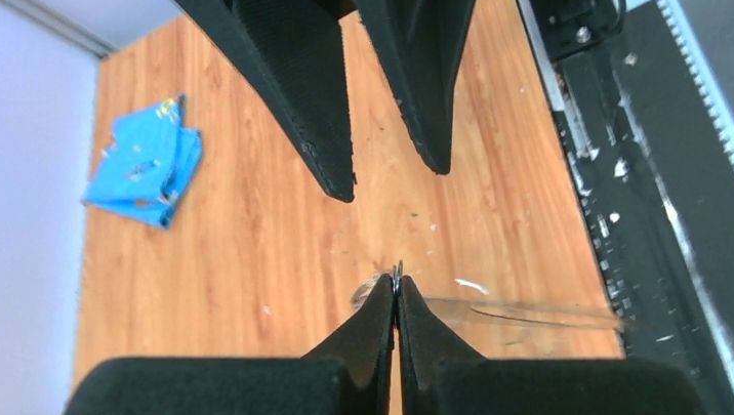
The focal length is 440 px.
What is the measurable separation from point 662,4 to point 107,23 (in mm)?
869

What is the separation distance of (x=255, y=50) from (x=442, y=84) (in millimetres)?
54

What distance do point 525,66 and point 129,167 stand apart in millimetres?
569

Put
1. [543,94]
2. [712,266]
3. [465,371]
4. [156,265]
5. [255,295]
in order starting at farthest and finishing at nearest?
1. [156,265]
2. [255,295]
3. [543,94]
4. [712,266]
5. [465,371]

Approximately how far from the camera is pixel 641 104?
14.95 inches

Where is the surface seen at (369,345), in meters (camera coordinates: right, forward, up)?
(0.001, 0.086, -0.027)

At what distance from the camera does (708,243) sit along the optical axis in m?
0.326

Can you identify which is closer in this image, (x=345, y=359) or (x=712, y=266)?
(x=345, y=359)

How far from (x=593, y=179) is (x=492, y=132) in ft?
0.356

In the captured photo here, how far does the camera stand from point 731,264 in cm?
31.6

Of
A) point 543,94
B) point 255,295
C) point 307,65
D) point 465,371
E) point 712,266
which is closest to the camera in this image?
point 465,371

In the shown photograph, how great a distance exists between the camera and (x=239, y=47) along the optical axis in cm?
13.1

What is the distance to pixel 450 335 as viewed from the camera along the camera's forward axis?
92 mm

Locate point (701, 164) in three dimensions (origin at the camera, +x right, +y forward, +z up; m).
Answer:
(0.275, 0.344, 0.036)

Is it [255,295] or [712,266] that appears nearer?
[712,266]

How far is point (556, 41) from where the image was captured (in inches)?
16.99

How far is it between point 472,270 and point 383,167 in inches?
6.05

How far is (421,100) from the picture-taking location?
0.393 ft

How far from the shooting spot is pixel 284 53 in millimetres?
140

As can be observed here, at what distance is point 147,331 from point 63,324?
179mm

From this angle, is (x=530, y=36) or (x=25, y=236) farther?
(x=25, y=236)

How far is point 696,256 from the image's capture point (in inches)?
12.92

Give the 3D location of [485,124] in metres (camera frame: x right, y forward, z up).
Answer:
(0.121, 0.449, 0.085)
